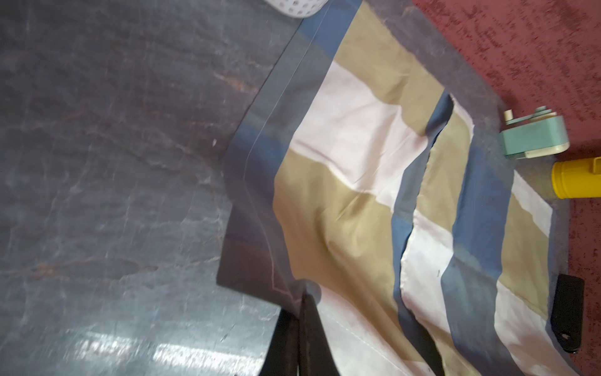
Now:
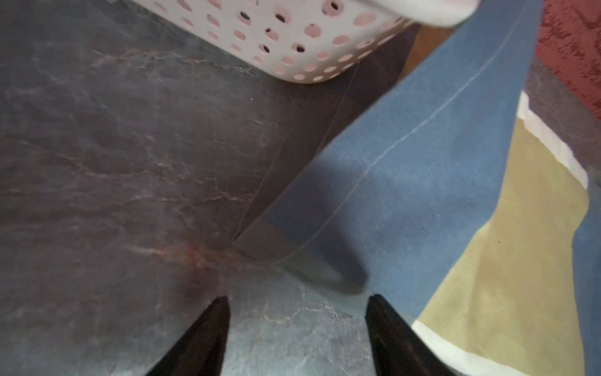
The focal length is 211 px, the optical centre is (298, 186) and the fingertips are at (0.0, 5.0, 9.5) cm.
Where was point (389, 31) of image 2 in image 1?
out of view
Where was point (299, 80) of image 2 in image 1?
[295, 15]
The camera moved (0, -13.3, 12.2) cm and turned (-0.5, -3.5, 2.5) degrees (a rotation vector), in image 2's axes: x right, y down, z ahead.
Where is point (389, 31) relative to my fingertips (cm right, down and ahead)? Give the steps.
Match in image 1: out of view, so can't triangulate
Depth by eye ≈ 7.7 cm
Right of the camera ≈ 3.3 cm
Down from the camera ≈ -5.3 cm
From the fingertips = (right, down, depth) - fingertips = (3.3, -5.3, 7.7) - (0.0, 5.0, 9.5) = (3.3, -10.3, -1.8) cm
If I closed now, would that point be between the fingertips? no
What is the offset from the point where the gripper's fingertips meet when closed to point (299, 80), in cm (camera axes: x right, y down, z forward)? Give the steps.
Match in image 1: (295, 15)
Lens distortion: small, but non-square pixels can throw off triangulation
Depth by eye ≈ 12.0 cm
Right of the camera ≈ 0.1 cm
Down from the camera ≈ -5.6 cm
From the fingertips = (right, down, depth) - fingertips = (0.1, -5.6, 12.0) - (0.0, 5.0, 9.5) = (0.1, -10.6, 2.5) cm
If I closed now, would that point be between the fingertips? no
